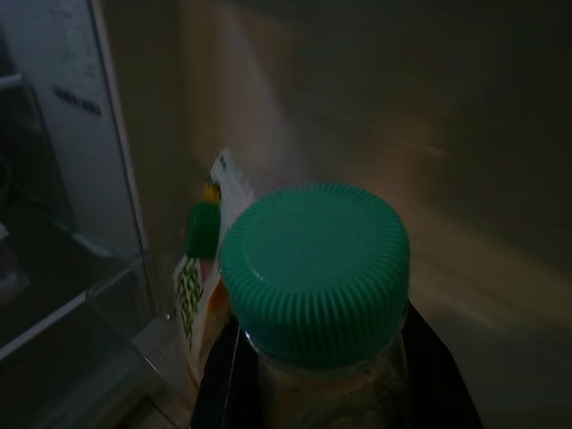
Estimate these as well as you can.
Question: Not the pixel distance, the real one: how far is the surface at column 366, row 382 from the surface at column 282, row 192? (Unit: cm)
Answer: 3.9 cm

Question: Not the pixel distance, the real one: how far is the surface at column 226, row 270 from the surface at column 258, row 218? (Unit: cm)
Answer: 1.2 cm

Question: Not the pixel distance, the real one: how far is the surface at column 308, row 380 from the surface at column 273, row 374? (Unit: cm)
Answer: 0.7 cm

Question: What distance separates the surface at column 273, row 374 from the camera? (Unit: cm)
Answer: 6.5 cm

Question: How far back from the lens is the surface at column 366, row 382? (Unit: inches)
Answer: 2.5 in

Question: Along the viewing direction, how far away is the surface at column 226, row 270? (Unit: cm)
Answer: 6.3 cm

